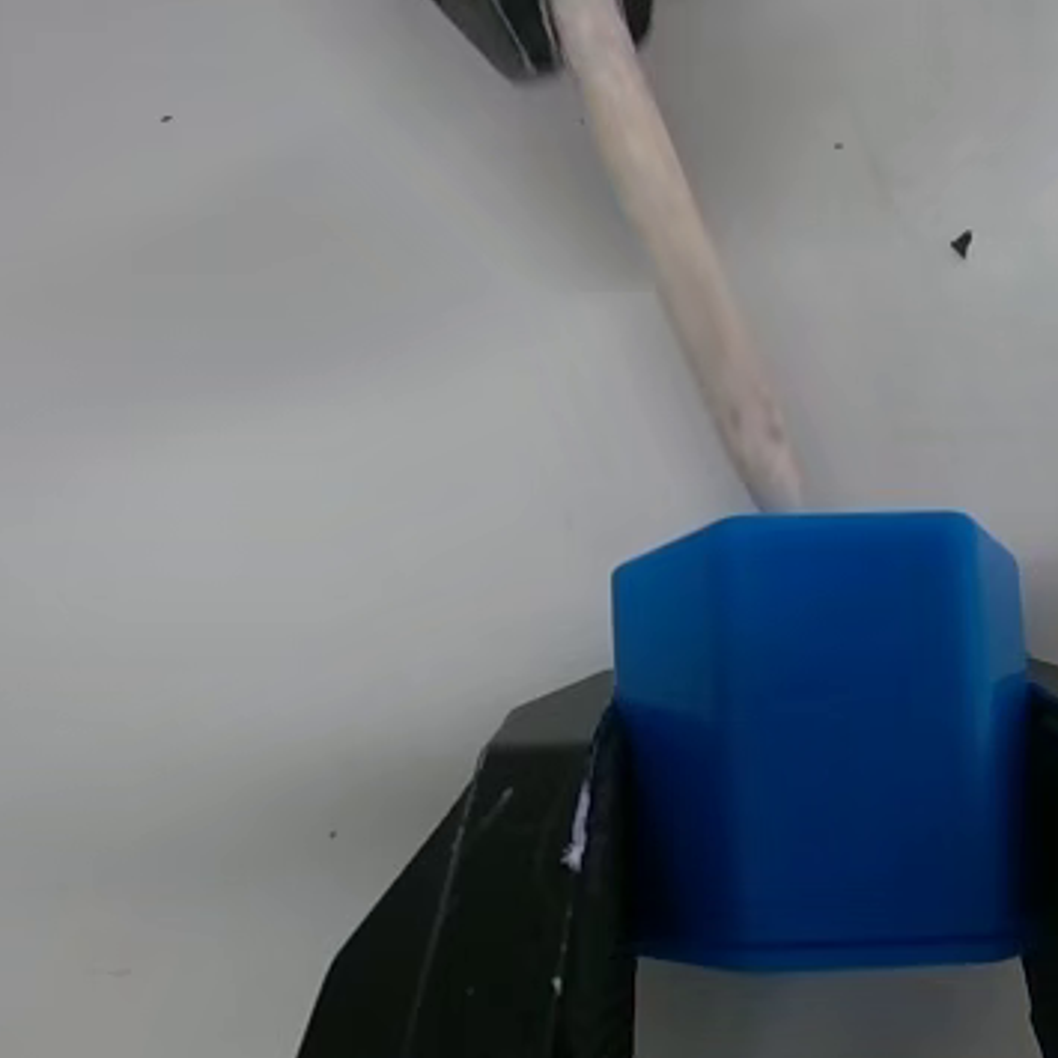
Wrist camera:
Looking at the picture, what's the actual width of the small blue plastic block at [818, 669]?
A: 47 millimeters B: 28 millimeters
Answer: B
